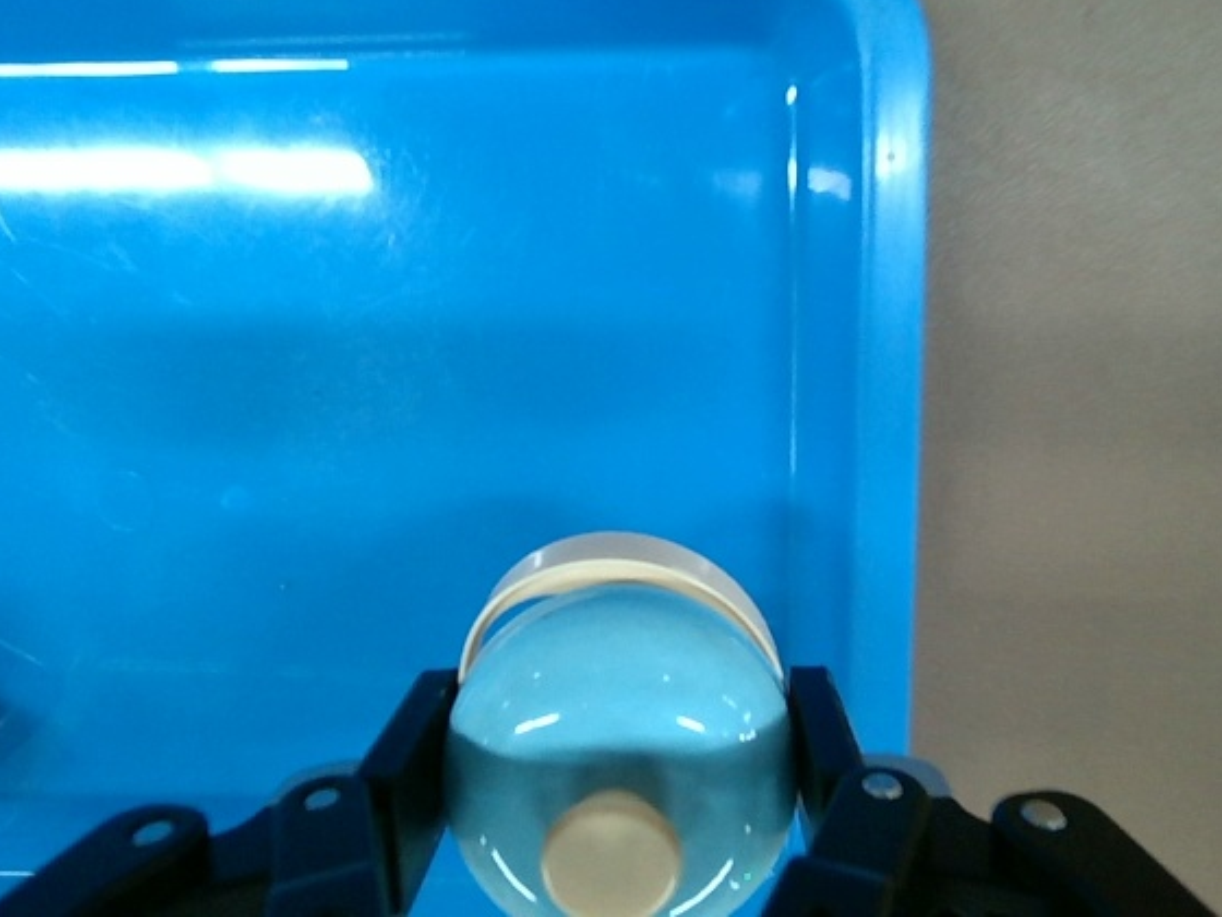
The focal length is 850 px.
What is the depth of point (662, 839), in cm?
11.6
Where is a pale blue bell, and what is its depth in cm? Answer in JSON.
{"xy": [623, 743], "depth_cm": 12.0}
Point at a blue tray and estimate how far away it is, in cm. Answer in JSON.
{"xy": [631, 199], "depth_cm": 20.0}
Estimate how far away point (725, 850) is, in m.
0.123
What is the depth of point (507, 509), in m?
0.213
